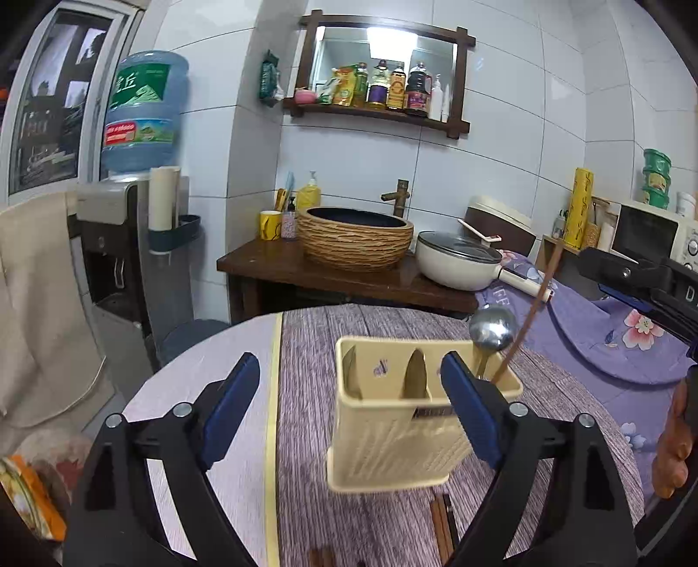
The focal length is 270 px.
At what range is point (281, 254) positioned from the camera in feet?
2.886

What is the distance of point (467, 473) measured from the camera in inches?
9.10

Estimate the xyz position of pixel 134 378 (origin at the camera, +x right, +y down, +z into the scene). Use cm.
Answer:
(-79.7, 35.8, 71.3)

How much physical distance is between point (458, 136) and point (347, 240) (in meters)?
0.695

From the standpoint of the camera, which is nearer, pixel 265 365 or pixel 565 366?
pixel 265 365

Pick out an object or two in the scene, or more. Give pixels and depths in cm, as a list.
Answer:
- purple striped tablecloth [305,392]: 33.9 cm

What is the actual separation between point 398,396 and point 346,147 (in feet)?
3.413

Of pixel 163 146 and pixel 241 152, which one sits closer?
pixel 163 146

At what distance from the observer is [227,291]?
0.868m

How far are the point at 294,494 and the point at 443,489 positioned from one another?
158 millimetres

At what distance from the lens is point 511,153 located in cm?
94.0

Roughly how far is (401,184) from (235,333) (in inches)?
32.24

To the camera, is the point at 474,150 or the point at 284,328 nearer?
the point at 284,328

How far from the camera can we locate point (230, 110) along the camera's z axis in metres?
0.639

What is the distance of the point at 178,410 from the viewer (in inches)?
2.62

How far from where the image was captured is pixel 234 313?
92.0 cm

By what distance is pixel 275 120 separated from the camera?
3.031 feet

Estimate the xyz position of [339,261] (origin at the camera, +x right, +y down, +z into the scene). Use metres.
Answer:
(-0.028, -0.058, 0.774)
